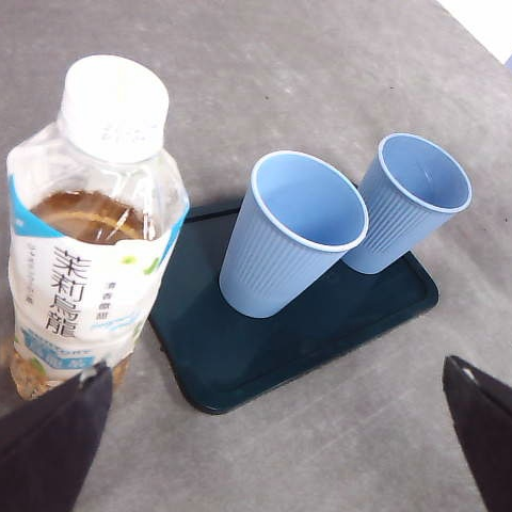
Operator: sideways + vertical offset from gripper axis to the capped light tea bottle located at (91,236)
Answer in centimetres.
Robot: left: 6.3 cm, then up: 2.1 cm
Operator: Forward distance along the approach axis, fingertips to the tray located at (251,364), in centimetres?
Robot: ~19.2 cm
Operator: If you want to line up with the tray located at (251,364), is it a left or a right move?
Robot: left
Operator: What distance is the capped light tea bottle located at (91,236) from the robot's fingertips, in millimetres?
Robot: ~83 mm
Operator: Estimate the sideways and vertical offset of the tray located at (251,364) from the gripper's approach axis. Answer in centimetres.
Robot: left: 2.1 cm, then down: 12.2 cm
